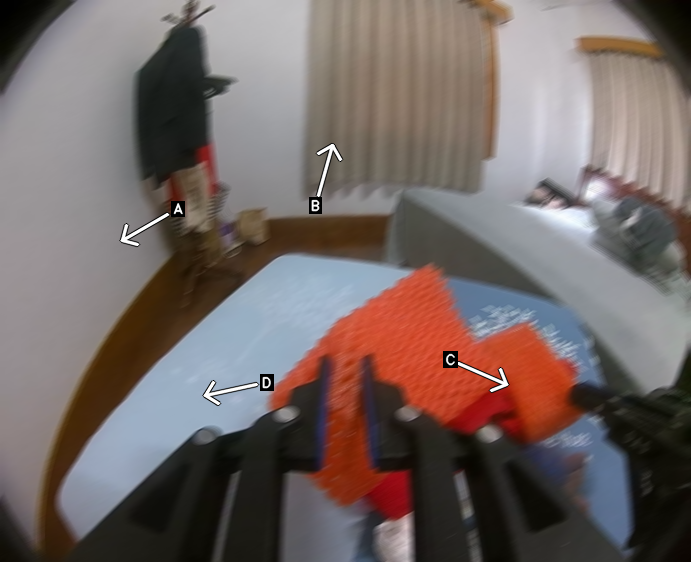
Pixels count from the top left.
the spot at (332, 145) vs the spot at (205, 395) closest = the spot at (205, 395)
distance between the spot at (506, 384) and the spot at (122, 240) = 139.4 cm
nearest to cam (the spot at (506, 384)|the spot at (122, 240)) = the spot at (506, 384)
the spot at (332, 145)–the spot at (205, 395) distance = 190.0 cm
